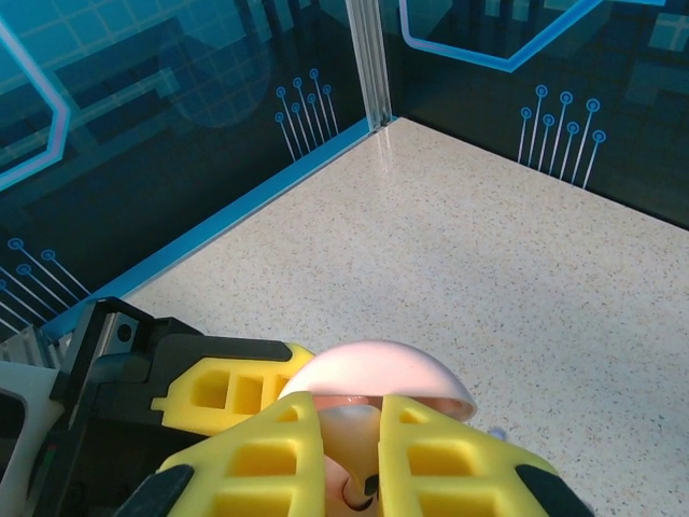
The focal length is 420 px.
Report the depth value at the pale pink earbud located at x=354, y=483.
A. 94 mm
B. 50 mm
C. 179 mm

A. 94 mm

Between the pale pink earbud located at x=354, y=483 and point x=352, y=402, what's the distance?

18 mm

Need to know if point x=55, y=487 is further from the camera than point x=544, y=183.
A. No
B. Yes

A. No

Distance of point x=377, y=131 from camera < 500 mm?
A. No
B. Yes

A. No

